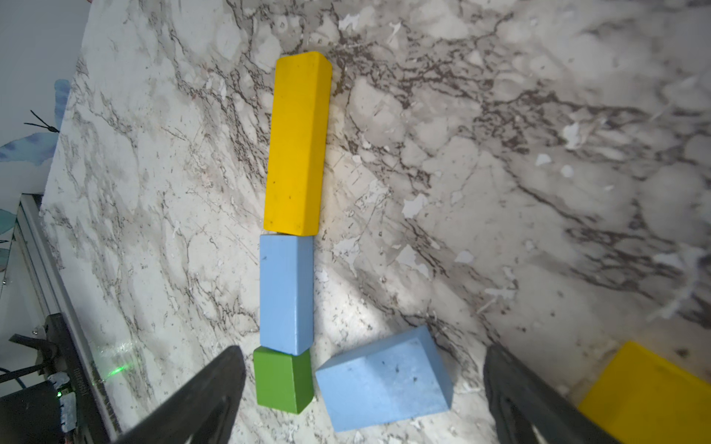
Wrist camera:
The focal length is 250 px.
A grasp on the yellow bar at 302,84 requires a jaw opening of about 32 mm.
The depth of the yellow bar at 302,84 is 132 mm.
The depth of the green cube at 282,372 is 138 mm.
